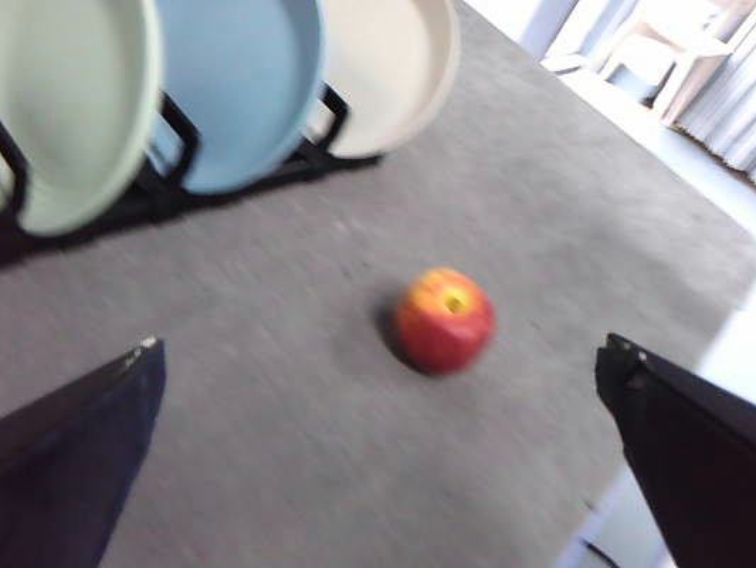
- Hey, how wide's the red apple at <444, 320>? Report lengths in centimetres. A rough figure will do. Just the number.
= 7
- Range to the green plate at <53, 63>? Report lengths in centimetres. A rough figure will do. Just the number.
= 44
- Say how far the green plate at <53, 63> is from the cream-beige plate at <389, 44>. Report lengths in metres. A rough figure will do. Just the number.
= 0.30
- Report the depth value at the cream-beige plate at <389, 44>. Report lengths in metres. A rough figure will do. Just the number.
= 0.63
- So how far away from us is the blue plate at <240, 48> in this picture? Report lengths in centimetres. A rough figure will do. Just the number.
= 52
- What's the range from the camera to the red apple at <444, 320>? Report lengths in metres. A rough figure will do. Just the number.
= 0.46
